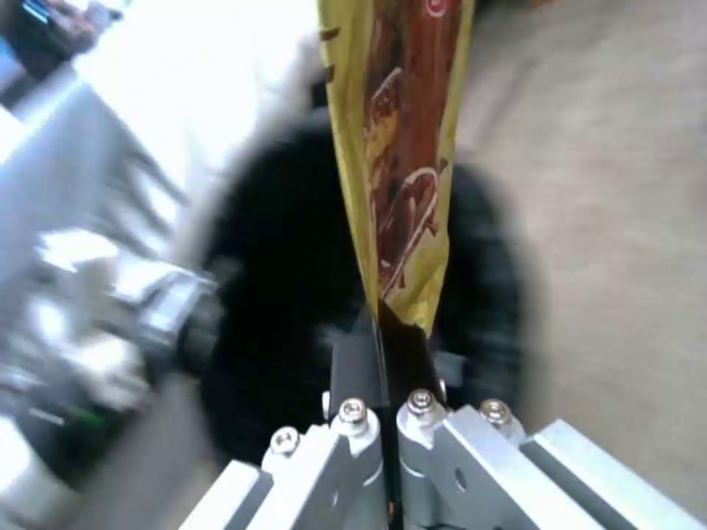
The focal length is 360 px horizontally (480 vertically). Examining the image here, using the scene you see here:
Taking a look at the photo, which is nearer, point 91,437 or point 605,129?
point 91,437

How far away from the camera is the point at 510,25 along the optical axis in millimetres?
1060

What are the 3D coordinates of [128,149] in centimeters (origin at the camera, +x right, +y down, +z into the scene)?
(-34.2, -12.6, 54.4)

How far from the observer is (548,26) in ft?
3.07

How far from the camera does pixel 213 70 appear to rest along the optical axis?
23.47 inches

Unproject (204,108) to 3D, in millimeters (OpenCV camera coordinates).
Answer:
(-246, -187, 593)

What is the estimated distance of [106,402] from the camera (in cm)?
23.8

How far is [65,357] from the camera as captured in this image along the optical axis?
9.01 inches

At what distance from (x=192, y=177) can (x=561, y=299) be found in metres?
0.59

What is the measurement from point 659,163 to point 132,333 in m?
0.70

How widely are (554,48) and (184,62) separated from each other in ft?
2.70

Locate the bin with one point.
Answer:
(286,294)

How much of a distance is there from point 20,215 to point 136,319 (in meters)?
0.40

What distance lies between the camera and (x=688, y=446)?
359mm

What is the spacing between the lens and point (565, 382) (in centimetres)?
45.8

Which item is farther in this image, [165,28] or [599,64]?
[599,64]

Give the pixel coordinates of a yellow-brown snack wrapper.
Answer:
(401,154)

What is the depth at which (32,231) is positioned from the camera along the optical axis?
498 millimetres
